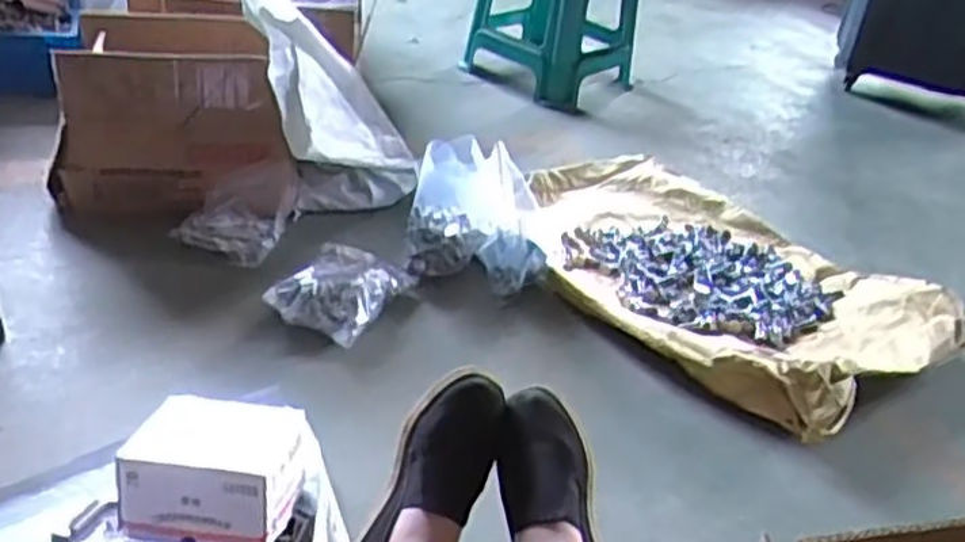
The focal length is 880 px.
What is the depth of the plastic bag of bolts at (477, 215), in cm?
132.9
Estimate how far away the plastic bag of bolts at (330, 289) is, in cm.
123.3
